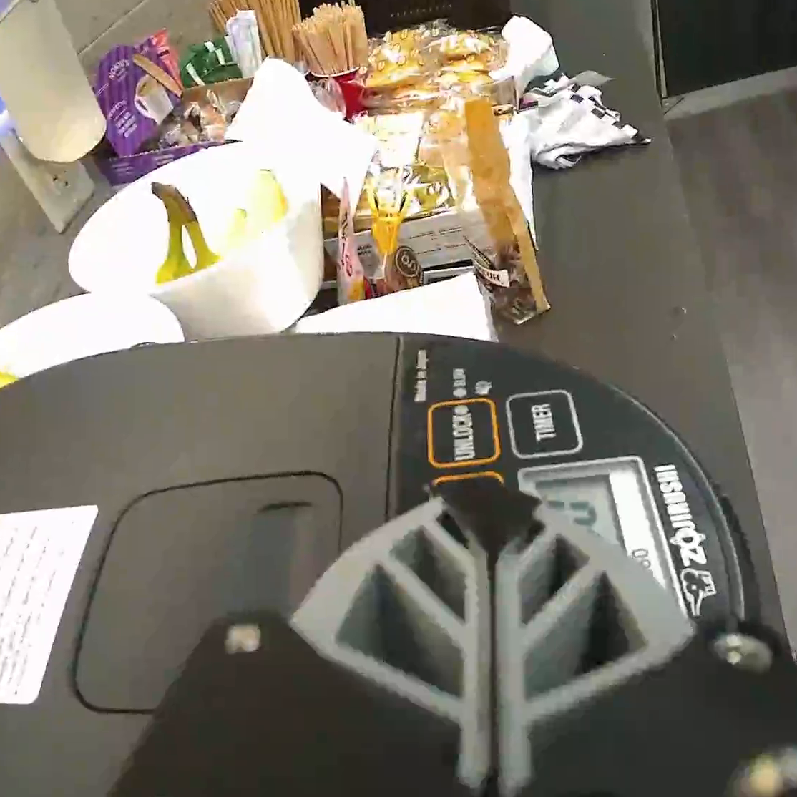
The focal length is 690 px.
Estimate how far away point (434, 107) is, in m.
0.843
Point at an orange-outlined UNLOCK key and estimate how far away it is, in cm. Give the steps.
Location: (463, 425)
Edges: (428, 435), (498, 429)
Size in the image = sqrt((498 - 428)^2 + (435 - 429)^2) = 70 px
True size: about 1.8 cm
Depth = focal length * true size / size in the image = 690 * 1.8 / 70 = 17.7 cm
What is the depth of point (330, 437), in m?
0.183
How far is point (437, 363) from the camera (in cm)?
20.1
